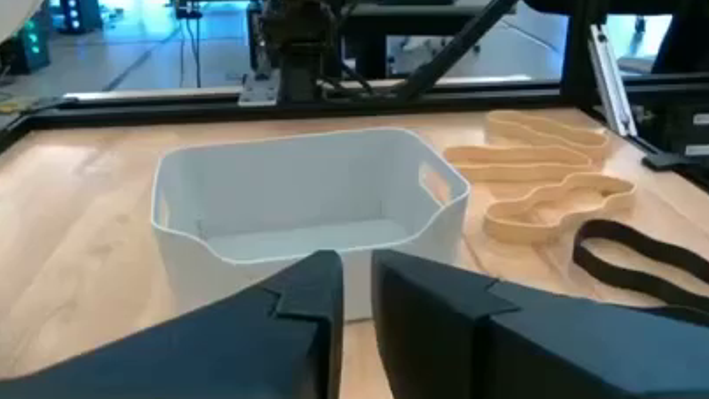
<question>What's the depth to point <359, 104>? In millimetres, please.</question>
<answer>740 mm.</answer>
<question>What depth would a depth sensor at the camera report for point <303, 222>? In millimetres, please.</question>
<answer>464 mm.</answer>
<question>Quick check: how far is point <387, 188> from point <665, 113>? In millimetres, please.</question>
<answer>501 mm.</answer>
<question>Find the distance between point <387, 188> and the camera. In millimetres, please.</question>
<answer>466 mm.</answer>
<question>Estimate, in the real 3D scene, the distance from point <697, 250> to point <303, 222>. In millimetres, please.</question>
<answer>293 mm.</answer>
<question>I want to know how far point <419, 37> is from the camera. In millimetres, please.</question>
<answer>1250 mm.</answer>
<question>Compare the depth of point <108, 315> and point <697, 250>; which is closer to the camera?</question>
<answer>Point <108, 315>.</answer>
